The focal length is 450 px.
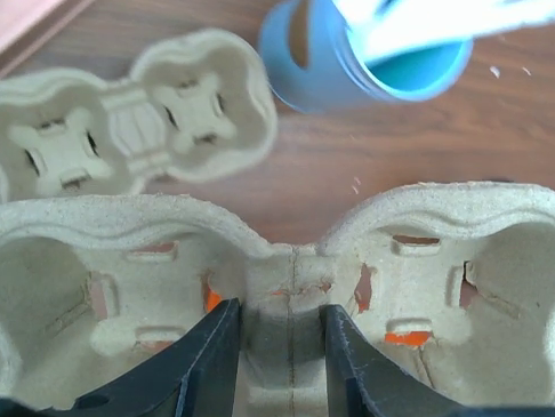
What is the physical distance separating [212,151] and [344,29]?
13.9 cm

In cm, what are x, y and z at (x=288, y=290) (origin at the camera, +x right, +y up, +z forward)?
(0.3, -2.5, 13.2)

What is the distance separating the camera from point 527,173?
58.3cm

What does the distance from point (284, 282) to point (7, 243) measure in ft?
0.26

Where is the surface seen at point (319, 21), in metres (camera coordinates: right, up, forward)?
(0.029, 0.129, 0.313)

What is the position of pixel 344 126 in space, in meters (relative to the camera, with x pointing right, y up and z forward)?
(0.070, 0.085, 0.468)

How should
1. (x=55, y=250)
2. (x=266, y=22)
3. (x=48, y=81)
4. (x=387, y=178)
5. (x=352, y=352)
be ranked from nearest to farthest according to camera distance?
(x=352, y=352) → (x=55, y=250) → (x=48, y=81) → (x=266, y=22) → (x=387, y=178)

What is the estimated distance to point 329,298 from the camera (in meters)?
0.14

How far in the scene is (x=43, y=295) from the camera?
0.15m

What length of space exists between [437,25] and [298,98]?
13.8cm

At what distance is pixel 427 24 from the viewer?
32.8 centimetres

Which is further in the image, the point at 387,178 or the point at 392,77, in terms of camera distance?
the point at 387,178

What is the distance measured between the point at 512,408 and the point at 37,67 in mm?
405

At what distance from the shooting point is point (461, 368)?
0.18m

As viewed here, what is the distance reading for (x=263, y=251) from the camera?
128 mm

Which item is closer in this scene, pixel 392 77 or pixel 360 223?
pixel 360 223

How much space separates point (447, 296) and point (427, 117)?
1.204 ft

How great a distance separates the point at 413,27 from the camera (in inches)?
13.16

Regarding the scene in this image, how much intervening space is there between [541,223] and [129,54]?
0.35 m

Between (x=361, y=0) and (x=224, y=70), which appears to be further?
(x=224, y=70)

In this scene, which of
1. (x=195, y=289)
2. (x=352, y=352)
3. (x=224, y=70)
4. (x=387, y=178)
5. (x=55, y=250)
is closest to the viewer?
(x=352, y=352)

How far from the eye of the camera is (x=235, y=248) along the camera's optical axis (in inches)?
5.08

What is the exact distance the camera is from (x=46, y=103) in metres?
0.30
